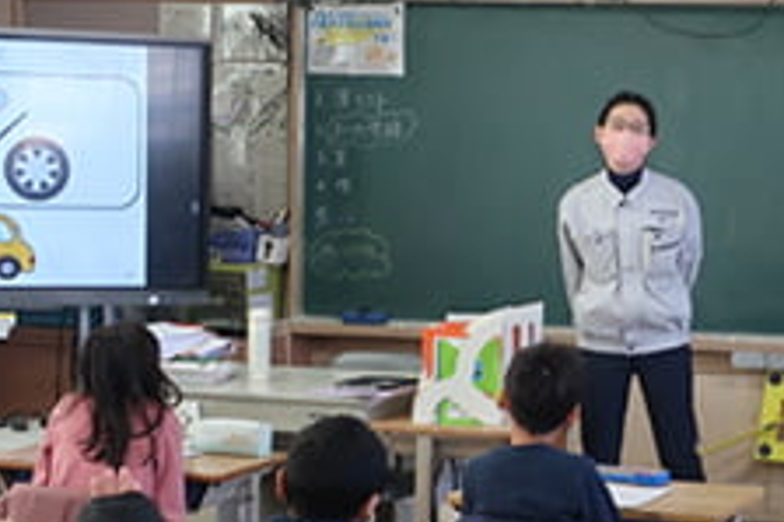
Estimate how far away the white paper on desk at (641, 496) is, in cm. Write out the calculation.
Endpoints: (606, 487), (668, 490)
True span ≈ 14.9 cm
Span in pixels = sqrt((668 - 606)^2 + (490 - 487)^2) = 62 px
Focal length ≈ 2340 px
Distance from the camera = focal length * true span / span in pixels = 2340 * 14.9 / 62 = 562.4 cm
